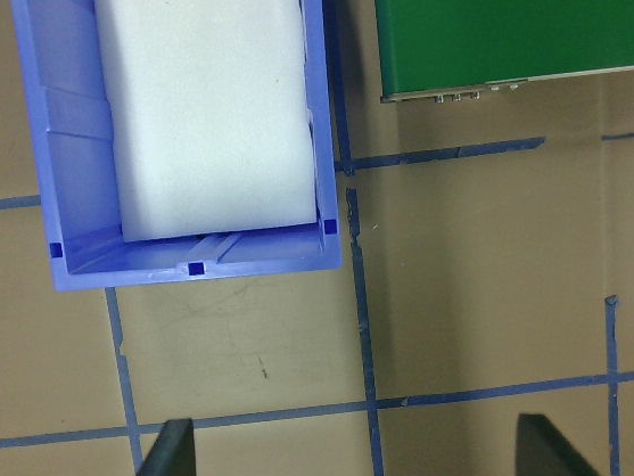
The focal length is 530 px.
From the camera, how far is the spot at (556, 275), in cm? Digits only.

50.8

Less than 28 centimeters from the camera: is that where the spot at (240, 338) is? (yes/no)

No

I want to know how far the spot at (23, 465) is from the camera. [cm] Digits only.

54.2

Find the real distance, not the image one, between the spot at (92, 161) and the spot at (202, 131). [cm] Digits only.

9.2

